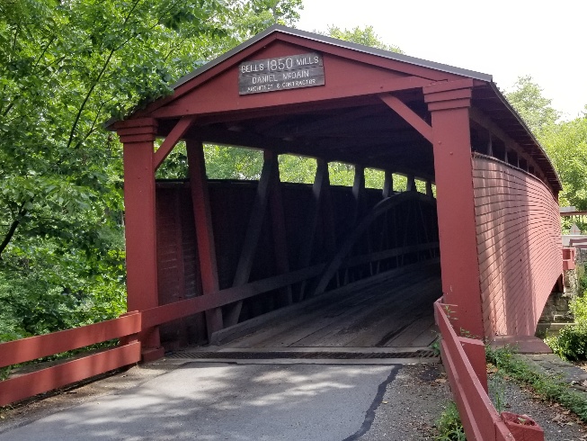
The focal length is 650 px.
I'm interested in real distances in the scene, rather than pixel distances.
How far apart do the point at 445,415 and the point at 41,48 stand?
5.84m

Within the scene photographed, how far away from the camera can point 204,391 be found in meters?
5.95

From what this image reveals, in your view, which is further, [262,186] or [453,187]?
[262,186]

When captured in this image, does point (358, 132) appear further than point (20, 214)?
Yes

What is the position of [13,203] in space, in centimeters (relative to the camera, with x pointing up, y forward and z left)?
(17, 675, 276)

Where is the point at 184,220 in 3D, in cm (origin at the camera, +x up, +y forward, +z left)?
(1, 831, 135)

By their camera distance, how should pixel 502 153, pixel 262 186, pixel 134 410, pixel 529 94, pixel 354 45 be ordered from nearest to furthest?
pixel 134 410
pixel 354 45
pixel 262 186
pixel 502 153
pixel 529 94

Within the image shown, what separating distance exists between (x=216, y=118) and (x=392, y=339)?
3315mm

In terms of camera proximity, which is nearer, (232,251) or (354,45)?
(354,45)

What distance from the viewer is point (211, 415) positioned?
5152 mm

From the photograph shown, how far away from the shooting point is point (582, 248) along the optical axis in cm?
2725

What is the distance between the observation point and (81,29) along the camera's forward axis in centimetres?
780

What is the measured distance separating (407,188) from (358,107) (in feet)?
34.4

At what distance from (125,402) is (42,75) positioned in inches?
147

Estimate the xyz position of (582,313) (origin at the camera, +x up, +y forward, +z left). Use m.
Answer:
(-2.82, 19.07, -8.71)

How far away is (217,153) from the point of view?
71.7ft

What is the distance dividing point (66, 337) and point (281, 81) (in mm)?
3304

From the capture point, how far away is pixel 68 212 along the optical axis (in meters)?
6.61

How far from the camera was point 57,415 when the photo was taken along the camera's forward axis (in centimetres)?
540

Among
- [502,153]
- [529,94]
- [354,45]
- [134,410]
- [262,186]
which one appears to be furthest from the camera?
[529,94]

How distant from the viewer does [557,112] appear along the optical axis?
63429mm

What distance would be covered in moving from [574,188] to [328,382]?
39.1m

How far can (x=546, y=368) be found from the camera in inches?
244
